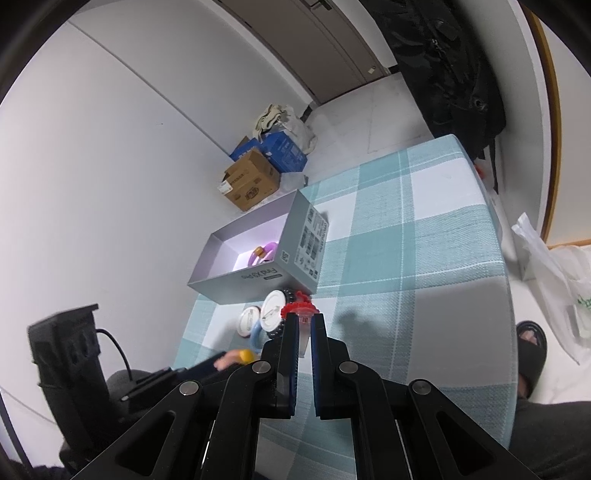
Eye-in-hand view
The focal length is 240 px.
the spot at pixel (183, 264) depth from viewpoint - 106.3 cm
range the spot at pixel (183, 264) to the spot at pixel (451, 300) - 114.3 cm
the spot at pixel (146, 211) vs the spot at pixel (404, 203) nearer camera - the spot at pixel (404, 203)
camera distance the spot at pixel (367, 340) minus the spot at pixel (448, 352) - 4.7 cm
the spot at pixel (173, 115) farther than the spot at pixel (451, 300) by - 97.3 cm
